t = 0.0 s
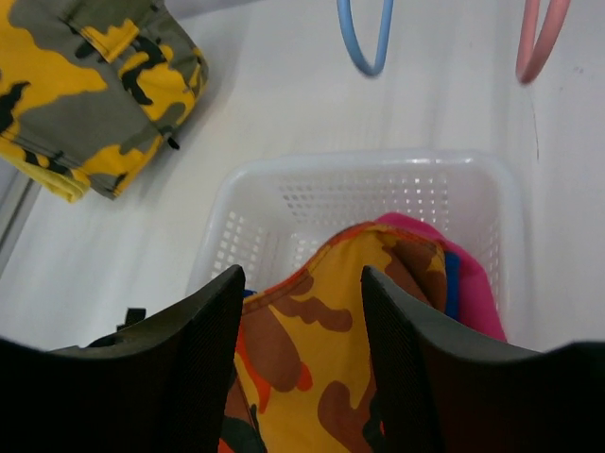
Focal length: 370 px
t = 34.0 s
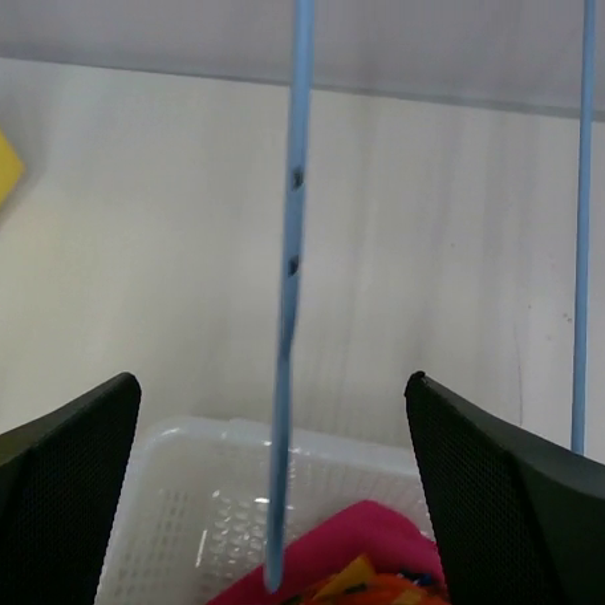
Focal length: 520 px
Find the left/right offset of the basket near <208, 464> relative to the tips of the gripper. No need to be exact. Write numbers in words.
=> Left: five centimetres.
